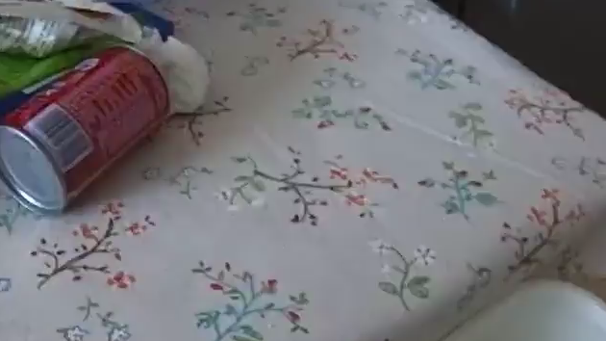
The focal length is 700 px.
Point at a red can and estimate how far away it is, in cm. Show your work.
Location: (107, 105)
Edge pixels: (7, 186), (153, 64)
Span in the image = sqrt((153 - 7)**2 + (186 - 64)**2) = 190 px
Physical span ~ 9.6 cm
Distance = focal length * physical span / span in the image = 700 * 9.6 / 190 = 35.4 cm
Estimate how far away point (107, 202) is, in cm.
33.9
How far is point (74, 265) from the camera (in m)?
0.311
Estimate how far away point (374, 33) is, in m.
0.454
